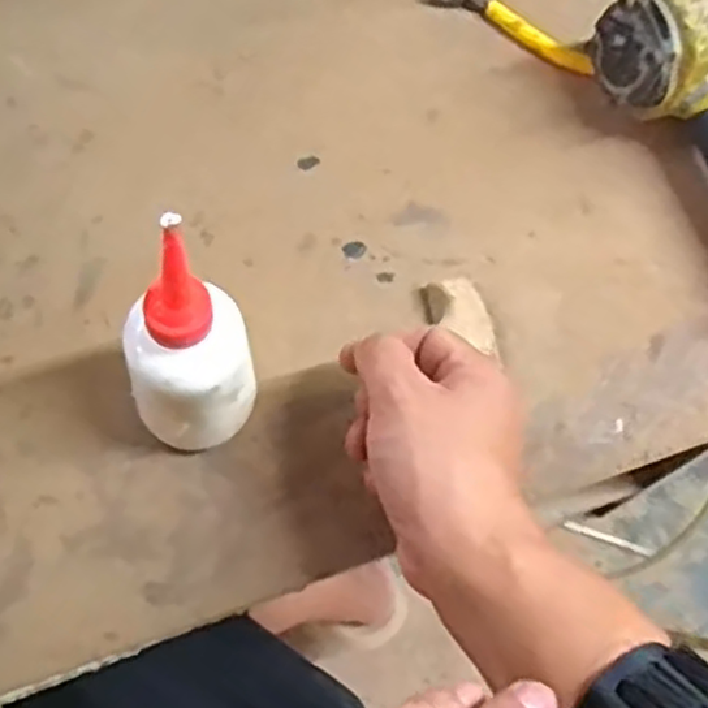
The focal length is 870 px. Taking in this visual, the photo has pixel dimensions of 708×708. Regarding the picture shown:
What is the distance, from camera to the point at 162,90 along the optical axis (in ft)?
1.772

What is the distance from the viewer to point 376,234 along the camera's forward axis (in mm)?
512

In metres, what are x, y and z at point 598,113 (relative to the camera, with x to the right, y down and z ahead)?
(0.140, -0.140, 0.548)

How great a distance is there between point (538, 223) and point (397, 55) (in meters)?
0.138

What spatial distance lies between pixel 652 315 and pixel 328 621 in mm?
375

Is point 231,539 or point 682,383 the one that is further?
point 682,383

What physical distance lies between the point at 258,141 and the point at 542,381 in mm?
218

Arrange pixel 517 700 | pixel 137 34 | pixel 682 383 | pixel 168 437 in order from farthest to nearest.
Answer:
pixel 137 34 → pixel 682 383 → pixel 168 437 → pixel 517 700

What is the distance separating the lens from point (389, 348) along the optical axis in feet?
1.289

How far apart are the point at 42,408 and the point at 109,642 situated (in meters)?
0.130

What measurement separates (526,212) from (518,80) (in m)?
0.086

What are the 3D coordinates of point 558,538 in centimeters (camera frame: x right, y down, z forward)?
(24.1, 22.3, 108.1)

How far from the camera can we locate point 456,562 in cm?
34.8

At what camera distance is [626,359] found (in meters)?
0.497

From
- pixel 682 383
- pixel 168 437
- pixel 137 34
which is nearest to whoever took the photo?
pixel 168 437

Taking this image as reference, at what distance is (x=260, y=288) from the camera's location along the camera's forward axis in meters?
0.495

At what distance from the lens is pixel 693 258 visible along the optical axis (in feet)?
1.711

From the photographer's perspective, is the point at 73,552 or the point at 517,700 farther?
the point at 73,552

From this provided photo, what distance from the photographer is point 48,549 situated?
0.431 meters

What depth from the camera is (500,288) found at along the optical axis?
50.6cm

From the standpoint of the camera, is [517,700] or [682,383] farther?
[682,383]

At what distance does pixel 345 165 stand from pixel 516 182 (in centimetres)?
9.9

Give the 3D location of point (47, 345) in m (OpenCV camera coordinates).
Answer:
(-0.171, -0.005, 0.469)
